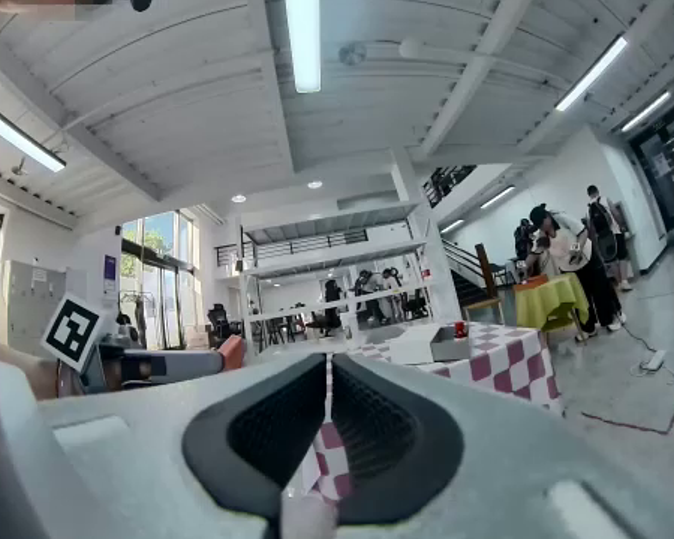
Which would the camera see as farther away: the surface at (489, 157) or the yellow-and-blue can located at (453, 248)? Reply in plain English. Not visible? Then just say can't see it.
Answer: can't see it
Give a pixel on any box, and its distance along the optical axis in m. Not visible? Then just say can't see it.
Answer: (420, 345), 0.72 meters
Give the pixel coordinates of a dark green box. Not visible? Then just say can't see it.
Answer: can't see it
